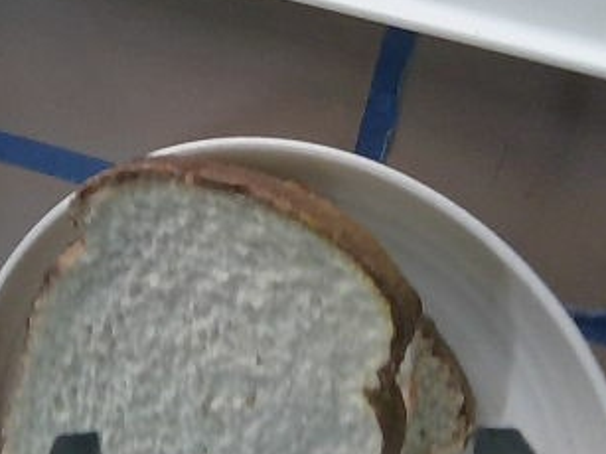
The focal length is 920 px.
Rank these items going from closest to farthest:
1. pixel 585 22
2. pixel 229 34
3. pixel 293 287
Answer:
1. pixel 293 287
2. pixel 585 22
3. pixel 229 34

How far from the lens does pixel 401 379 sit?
241 mm

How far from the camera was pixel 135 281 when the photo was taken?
0.775ft

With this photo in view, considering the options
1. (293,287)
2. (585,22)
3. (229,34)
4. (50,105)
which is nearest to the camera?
(293,287)

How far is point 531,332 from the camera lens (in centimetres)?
23.3

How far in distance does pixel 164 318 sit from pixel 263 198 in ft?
0.142

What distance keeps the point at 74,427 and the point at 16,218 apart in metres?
0.081

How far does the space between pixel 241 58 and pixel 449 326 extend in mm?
97

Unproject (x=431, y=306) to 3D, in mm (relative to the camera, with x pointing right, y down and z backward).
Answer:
(34, 21, -252)

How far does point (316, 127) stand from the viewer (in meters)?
0.267

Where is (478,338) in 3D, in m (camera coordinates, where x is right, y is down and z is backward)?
(0.046, 0.029, -0.250)

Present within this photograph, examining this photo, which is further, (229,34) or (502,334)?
(229,34)

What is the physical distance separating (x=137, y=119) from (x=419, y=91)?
8.8 cm

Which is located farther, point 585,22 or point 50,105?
point 50,105

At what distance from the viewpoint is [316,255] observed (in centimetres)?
21.6

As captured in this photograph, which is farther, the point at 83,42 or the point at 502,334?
the point at 83,42

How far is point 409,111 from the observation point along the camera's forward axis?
0.258m

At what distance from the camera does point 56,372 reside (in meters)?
0.252

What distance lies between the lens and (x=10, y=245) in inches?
11.90

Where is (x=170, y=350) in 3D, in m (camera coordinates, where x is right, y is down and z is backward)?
(-0.034, 0.032, -0.237)

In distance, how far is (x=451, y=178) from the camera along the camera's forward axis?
257mm

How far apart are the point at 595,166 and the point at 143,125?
0.432 feet

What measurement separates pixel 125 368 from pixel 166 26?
0.344 feet
